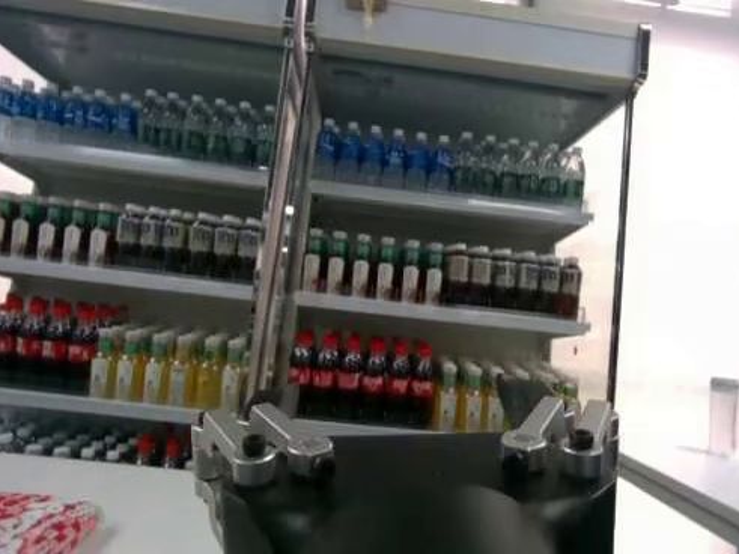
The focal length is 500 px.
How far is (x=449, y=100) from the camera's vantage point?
1.61 meters

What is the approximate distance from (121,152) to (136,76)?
1.338ft

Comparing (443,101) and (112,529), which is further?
(443,101)

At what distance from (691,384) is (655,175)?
0.89m

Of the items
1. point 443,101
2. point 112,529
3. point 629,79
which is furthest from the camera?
point 443,101

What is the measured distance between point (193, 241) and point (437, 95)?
0.88 meters

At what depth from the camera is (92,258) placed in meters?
1.45

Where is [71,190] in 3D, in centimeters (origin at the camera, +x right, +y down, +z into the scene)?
(-103.8, -30.1, 177.7)

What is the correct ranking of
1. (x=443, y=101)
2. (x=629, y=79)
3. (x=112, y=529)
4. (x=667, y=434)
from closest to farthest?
(x=112, y=529), (x=629, y=79), (x=443, y=101), (x=667, y=434)

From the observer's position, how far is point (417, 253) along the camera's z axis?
4.903ft

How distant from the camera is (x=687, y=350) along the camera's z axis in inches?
78.94

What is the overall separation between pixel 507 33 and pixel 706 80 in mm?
1313

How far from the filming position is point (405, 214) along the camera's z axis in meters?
1.66

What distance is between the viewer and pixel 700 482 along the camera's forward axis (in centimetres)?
91.1

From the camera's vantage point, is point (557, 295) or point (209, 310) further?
point (209, 310)

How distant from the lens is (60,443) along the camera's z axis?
1479 mm

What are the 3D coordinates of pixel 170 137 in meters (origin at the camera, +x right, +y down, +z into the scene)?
(-0.595, -0.417, 1.523)

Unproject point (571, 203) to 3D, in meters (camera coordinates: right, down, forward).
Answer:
(0.635, -0.229, 1.544)

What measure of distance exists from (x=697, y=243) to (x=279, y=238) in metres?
1.78

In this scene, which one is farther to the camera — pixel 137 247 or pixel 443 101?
pixel 443 101

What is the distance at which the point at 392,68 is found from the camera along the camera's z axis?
1.49 metres

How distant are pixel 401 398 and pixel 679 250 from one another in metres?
1.43

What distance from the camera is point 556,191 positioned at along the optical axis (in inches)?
60.48
